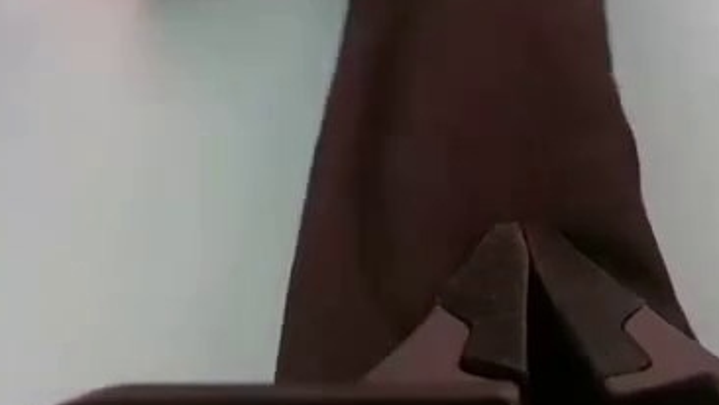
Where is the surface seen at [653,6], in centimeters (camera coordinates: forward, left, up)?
(14.7, -7.3, 4.9)

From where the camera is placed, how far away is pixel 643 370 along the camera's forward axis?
0.193 feet

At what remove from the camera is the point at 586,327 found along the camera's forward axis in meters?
0.068

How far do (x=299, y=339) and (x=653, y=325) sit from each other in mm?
88

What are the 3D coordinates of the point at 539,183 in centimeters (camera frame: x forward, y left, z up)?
(13.3, -3.9, 0.4)

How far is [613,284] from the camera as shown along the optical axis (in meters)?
0.079

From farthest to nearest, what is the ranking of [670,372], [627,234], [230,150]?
[230,150] > [627,234] > [670,372]

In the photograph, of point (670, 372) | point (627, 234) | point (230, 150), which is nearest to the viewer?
point (670, 372)

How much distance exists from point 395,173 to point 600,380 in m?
0.094

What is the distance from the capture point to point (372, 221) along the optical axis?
0.148 meters

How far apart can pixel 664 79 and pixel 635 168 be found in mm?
26

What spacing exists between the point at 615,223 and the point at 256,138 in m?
0.096

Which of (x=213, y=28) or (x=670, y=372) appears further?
(x=213, y=28)

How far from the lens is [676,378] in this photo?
0.057 m

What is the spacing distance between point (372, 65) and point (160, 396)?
0.141 meters

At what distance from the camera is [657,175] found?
12.7 cm

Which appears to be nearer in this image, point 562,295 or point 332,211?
point 562,295

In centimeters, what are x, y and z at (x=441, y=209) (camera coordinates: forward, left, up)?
(14.0, -1.8, -0.1)

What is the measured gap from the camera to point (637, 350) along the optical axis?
2.46 inches

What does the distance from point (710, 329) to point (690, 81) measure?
5.7cm

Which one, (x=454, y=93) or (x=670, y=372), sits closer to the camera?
(x=670, y=372)

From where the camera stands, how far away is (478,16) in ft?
0.526

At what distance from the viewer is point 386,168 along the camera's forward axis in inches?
6.00
